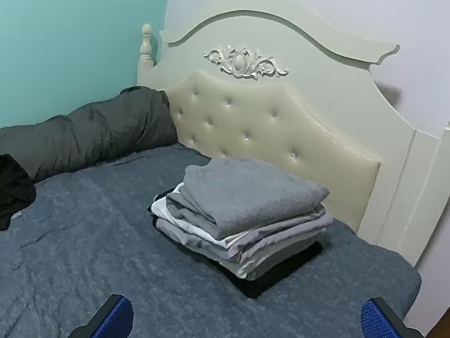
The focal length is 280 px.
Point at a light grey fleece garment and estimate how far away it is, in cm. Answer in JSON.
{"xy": [228, 196], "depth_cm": 48.9}
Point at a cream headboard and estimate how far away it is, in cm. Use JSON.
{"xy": [258, 79], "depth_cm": 77.5}
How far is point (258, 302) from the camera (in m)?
0.510
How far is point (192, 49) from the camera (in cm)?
91.5
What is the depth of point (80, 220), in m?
0.674
